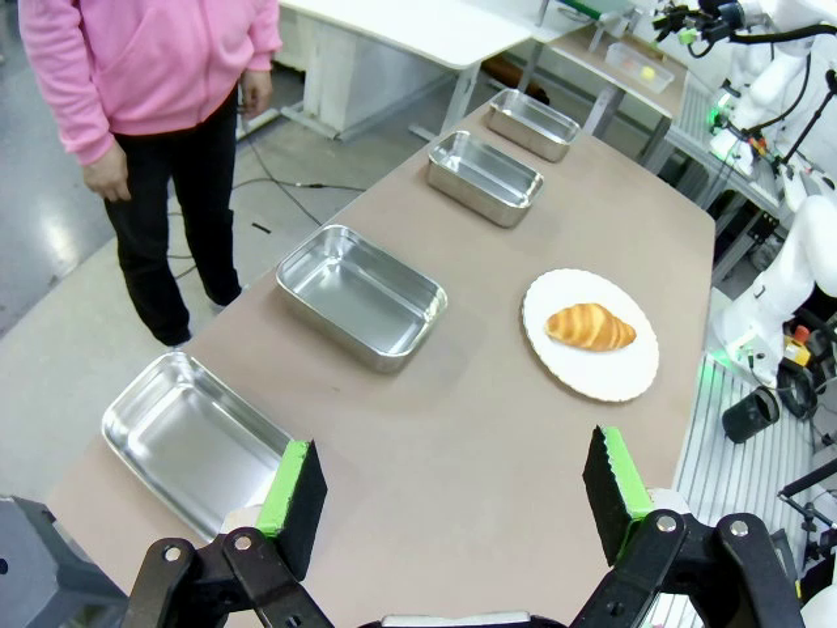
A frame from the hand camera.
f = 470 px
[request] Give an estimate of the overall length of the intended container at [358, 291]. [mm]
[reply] Approx. 186 mm.
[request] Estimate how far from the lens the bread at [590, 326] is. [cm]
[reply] Approx. 61.1 cm.
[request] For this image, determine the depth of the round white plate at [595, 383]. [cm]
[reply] Approx. 59.7 cm.
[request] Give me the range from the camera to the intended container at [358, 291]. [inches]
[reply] Approx. 23.4 in.
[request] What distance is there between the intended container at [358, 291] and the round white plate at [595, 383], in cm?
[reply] Approx. 33.3 cm.
